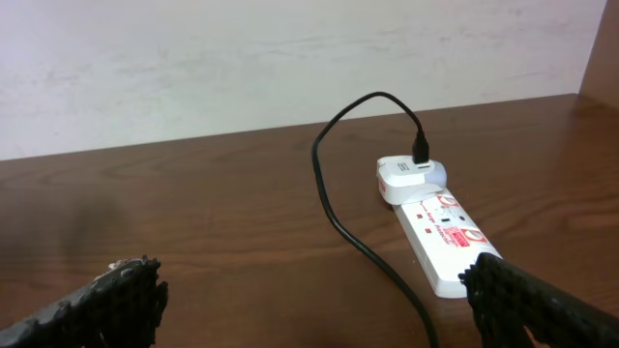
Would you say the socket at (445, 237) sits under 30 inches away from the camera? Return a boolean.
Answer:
true
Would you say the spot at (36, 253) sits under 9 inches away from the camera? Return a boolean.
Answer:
false
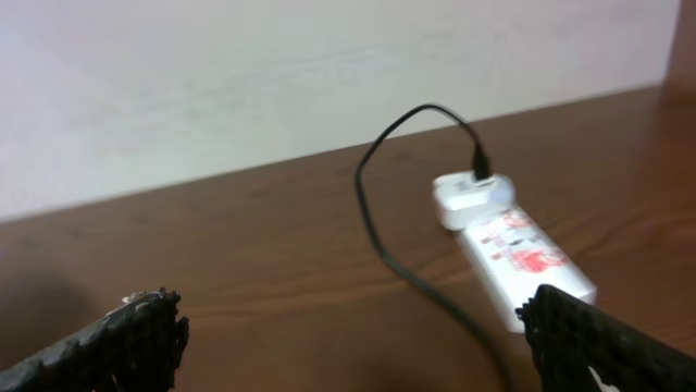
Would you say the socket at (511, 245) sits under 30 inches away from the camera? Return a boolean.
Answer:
true
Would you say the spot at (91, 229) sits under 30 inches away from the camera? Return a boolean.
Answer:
true
